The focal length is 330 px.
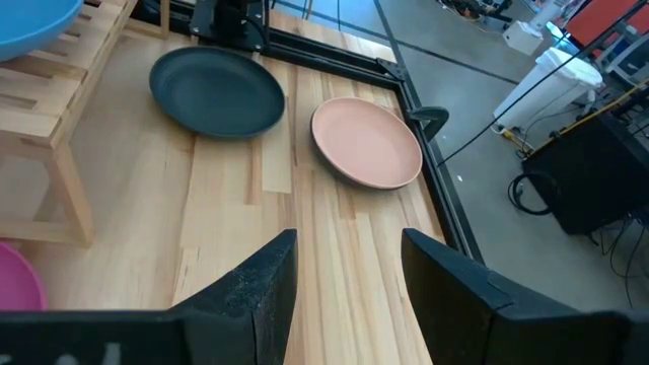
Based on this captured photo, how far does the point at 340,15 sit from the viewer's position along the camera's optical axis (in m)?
2.787

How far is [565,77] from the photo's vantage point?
2.301 m

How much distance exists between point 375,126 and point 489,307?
1.860 feet

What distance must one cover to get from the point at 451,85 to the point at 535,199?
1150mm

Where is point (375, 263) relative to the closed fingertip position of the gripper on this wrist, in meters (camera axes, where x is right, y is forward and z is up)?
(0.063, 0.338, -0.088)

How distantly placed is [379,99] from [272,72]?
0.229 m

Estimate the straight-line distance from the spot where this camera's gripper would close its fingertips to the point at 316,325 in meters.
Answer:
0.296

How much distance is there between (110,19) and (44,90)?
0.334ft

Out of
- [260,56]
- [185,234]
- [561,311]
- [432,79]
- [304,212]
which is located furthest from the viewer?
[432,79]

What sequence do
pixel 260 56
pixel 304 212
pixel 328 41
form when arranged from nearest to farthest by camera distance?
pixel 304 212 < pixel 260 56 < pixel 328 41

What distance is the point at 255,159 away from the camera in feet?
1.550

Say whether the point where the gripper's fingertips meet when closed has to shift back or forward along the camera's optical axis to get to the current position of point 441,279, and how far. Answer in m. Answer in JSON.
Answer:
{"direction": "back", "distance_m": 0.031}

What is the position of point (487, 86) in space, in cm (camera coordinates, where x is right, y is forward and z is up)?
(154.4, 304.8, 91.6)

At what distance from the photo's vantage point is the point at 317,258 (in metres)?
0.420

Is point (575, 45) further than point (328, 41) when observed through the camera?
Yes

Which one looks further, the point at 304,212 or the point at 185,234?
the point at 304,212

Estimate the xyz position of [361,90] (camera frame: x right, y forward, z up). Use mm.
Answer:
(82, 678, 194)

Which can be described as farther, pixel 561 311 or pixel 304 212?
pixel 304 212

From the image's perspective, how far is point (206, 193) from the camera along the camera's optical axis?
1.356 ft

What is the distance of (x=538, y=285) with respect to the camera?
5.912 ft

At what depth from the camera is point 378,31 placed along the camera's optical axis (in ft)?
9.431

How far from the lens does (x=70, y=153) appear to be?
241 mm

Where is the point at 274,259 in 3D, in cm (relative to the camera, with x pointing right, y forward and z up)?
(-1.2, 8.1, -1.8)

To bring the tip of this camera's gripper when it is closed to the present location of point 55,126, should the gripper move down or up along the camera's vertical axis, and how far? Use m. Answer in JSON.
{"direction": "up", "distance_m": 0.057}

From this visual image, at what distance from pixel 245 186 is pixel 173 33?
1.076 feet

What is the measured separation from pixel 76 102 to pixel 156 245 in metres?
0.173

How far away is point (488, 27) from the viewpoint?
4.056m
